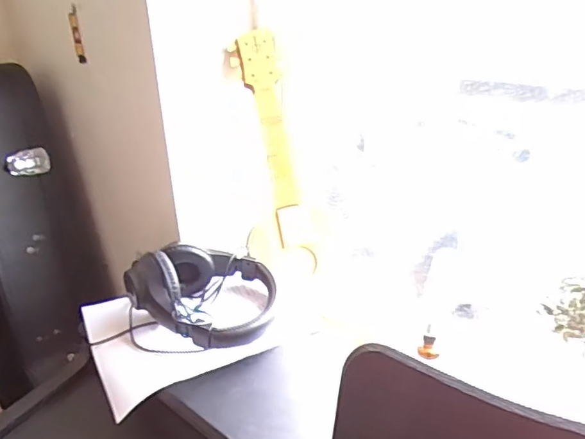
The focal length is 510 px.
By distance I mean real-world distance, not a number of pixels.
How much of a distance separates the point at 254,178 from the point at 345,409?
0.51 m

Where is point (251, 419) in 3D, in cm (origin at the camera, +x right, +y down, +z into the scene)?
(-4.2, 20.5, 52.3)

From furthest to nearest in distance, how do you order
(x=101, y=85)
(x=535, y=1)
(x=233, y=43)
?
(x=535, y=1), (x=101, y=85), (x=233, y=43)

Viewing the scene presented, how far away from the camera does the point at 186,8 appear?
2.455ft

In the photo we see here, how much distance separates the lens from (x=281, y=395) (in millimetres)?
549

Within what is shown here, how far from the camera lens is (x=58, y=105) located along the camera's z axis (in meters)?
0.98

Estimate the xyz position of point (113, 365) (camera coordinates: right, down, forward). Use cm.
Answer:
(-21.8, 17.7, 61.9)

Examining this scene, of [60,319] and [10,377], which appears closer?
[60,319]

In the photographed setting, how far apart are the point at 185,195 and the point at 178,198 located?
0.01 m

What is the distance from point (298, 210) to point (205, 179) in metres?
0.17

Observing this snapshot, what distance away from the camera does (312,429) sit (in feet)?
1.64

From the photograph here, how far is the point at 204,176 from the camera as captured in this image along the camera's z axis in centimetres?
83.5

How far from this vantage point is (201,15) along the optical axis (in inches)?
30.29

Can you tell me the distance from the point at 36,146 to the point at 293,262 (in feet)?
1.75

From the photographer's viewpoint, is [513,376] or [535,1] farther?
[535,1]

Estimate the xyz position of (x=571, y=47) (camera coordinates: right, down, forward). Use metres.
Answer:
(0.713, -0.438, 1.300)

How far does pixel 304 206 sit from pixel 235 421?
363 millimetres

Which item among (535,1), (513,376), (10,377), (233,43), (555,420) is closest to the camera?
(555,420)

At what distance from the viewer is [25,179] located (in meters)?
0.92

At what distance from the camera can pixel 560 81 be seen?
1320 millimetres

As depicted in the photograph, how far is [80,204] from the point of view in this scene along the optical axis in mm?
1006

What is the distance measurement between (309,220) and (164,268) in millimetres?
253

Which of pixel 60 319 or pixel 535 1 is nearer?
pixel 60 319
